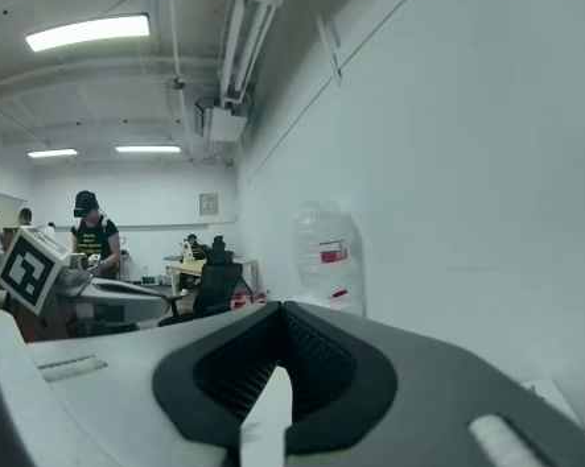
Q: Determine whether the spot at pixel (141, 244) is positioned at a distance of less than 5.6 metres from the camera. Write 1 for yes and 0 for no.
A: 1
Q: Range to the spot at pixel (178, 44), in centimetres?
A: Approx. 156.7 centimetres.
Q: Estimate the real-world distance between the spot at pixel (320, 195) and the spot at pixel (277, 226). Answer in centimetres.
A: Approx. 90.1 centimetres.
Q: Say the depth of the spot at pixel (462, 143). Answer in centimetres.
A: Approx. 47.7 centimetres.
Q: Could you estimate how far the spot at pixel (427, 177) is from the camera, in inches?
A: Approx. 24.4 inches.
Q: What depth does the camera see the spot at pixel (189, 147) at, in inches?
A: Approx. 142.3 inches.
